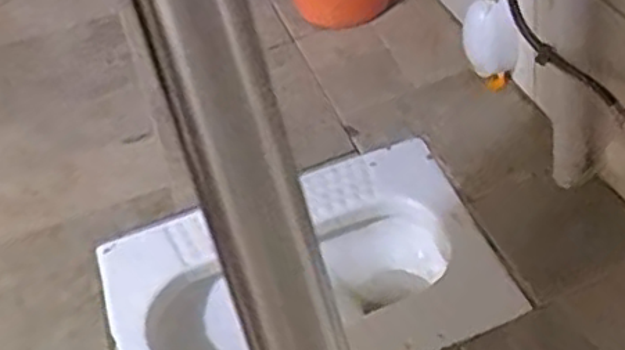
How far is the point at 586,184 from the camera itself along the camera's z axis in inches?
46.22

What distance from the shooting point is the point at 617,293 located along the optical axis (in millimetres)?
1041

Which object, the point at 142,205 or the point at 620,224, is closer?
the point at 620,224

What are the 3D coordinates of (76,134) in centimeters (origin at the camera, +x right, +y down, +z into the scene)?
(-42.7, -7.4, 156.9)

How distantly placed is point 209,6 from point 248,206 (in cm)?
4.8

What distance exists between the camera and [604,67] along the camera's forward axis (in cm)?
103.9

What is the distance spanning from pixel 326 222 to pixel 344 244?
2.08 inches

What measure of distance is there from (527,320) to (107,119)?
0.938 meters

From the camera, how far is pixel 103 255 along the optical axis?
1235mm

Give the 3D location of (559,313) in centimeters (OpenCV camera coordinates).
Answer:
(32.7, 18.4, 103.9)

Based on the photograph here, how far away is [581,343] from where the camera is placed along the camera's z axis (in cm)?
99.8

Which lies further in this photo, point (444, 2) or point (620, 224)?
point (444, 2)

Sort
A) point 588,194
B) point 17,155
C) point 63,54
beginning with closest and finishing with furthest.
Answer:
point 588,194 < point 17,155 < point 63,54

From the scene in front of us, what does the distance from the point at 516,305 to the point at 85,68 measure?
1.058 metres

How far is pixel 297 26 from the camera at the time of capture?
1556mm

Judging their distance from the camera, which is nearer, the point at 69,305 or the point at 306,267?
the point at 306,267

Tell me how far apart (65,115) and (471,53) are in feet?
2.616

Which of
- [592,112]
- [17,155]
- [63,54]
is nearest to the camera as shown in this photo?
[592,112]

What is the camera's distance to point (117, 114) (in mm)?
1641

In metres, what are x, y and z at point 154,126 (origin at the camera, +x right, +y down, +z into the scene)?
(-0.292, -0.091, 1.583)

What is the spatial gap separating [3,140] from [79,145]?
13.4 cm

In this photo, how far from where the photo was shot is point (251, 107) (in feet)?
0.625

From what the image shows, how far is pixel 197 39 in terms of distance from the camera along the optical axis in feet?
0.604
